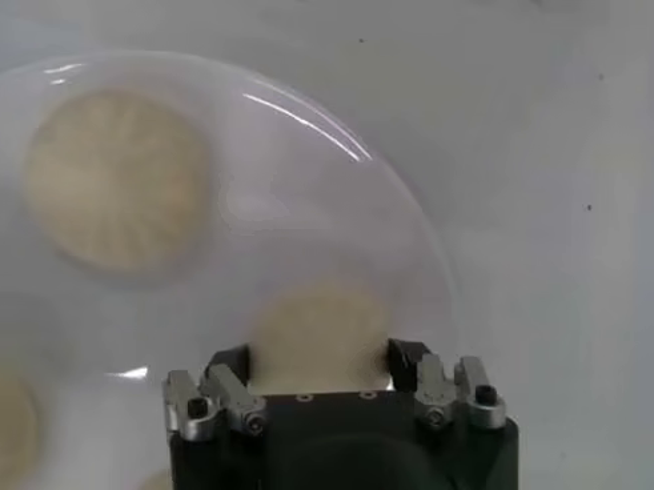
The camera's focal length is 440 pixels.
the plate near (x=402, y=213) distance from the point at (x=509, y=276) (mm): 89
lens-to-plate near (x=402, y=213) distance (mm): 247
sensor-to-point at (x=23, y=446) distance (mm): 188
